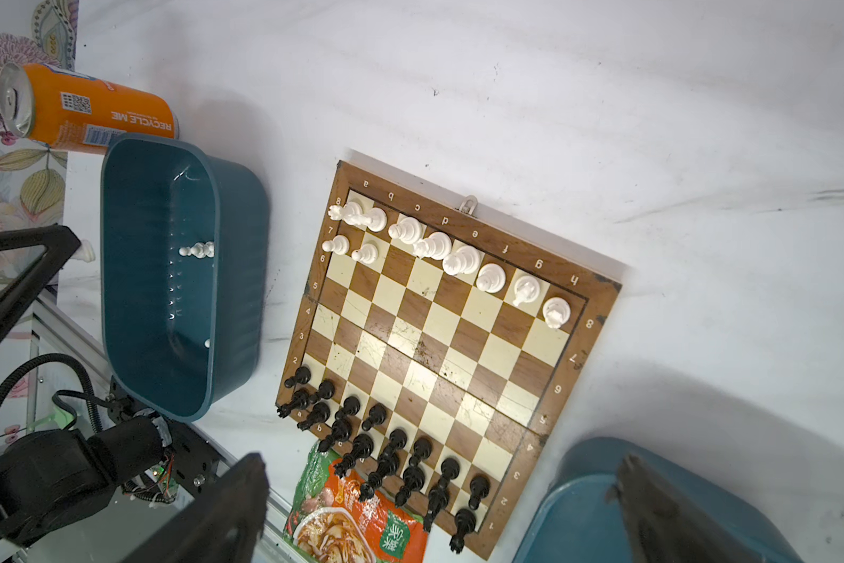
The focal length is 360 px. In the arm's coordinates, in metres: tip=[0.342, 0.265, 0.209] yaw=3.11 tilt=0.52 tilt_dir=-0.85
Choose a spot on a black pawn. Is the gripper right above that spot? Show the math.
Black pawn: at (464, 517)
Spot straight below the gripper: (527, 320)
Offset right in the image ~ -0.048 m
Offset up in the image ~ -0.156 m
Image right, in the arm's axes = (cos(yaw), sin(yaw)) = (cos(3.11), sin(3.11)) = (-1.000, 0.032)
Image up, in the arm's axes = (-sin(yaw), cos(yaw)) = (-0.032, -1.000)
Move = offset right * image right + offset up * image up = -0.048 * (-1.000, 0.032) + (-0.156) * (-0.032, -1.000) = (0.053, 0.154) m
Goal = tip + move = (0.342, 0.265) + (0.053, 0.154) = (0.395, 0.419) m
Length of the move = sqrt(0.053**2 + 0.154**2) = 0.163 m
Lined up (within 0.02 m)? 0.163 >= 0.02, so no
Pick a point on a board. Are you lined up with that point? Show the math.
Board: at (417, 343)
Spot straight below the gripper: (527, 320)
Offset right in the image ~ -0.089 m
Offset up in the image ~ -0.026 m
Image right, in the arm's axes = (cos(yaw), sin(yaw)) = (cos(3.11), sin(3.11)) = (-1.000, 0.032)
Image up, in the arm's axes = (-sin(yaw), cos(yaw)) = (-0.032, -1.000)
Move = offset right * image right + offset up * image up = -0.089 * (-1.000, 0.032) + (-0.026) * (-0.032, -1.000) = (0.090, 0.023) m
Goal = tip + move = (0.342, 0.265) + (0.090, 0.023) = (0.432, 0.288) m
Length of the move = sqrt(0.090**2 + 0.023**2) = 0.093 m
Lined up (within 0.02 m)? 0.093 >= 0.02, so no
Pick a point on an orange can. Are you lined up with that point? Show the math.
Orange can: at (69, 110)
Spot straight below the gripper: (527, 320)
Offset right in the image ~ -0.374 m
Offset up in the image ~ 0.158 m
Image right, in the arm's axes = (cos(yaw), sin(yaw)) = (cos(3.11), sin(3.11)) = (-1.000, 0.032)
Image up, in the arm's axes = (-sin(yaw), cos(yaw)) = (-0.032, -1.000)
Move = offset right * image right + offset up * image up = -0.374 * (-1.000, 0.032) + 0.158 * (-0.032, -1.000) = (0.369, -0.170) m
Goal = tip + move = (0.342, 0.265) + (0.369, -0.170) = (0.711, 0.095) m
Length of the move = sqrt(0.369**2 + (-0.170)**2) = 0.406 m
Lined up (within 0.02 m)? 0.406 >= 0.02, so no
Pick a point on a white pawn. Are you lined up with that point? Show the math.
White pawn: at (336, 245)
Spot straight below the gripper: (527, 320)
Offset right in the image ~ -0.160 m
Offset up in the image ~ 0.050 m
Image right, in the arm's axes = (cos(yaw), sin(yaw)) = (cos(3.11), sin(3.11)) = (-1.000, 0.032)
Image up, in the arm's axes = (-sin(yaw), cos(yaw)) = (-0.032, -1.000)
Move = offset right * image right + offset up * image up = -0.160 * (-1.000, 0.032) + 0.050 * (-0.032, -1.000) = (0.158, -0.055) m
Goal = tip + move = (0.342, 0.265) + (0.158, -0.055) = (0.500, 0.210) m
Length of the move = sqrt(0.158**2 + (-0.055)**2) = 0.167 m
Lined up (within 0.02 m)? 0.167 >= 0.02, so no
